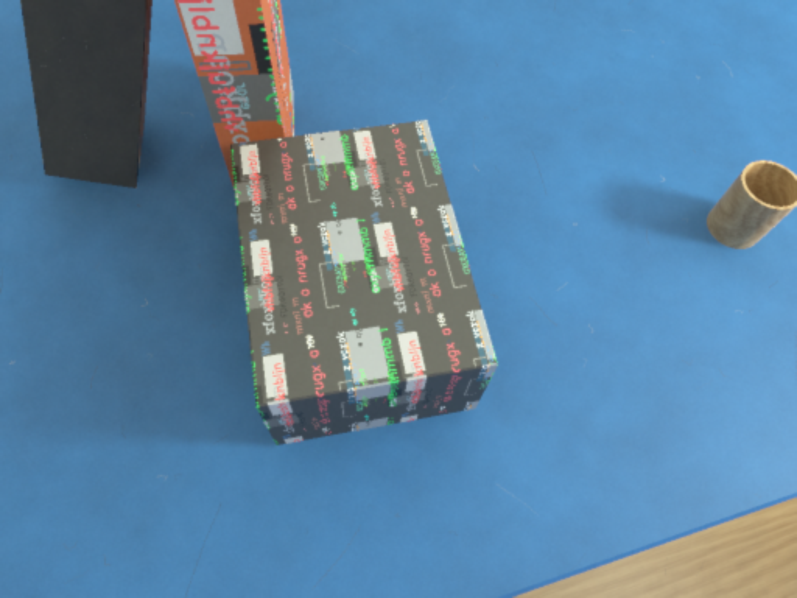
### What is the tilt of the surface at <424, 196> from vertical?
90°

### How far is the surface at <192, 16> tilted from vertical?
0°

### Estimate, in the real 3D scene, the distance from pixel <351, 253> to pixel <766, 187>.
24.2 cm

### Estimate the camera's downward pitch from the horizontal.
63°

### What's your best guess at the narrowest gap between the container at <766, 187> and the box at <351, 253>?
16.1 cm

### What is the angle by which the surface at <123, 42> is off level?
90°

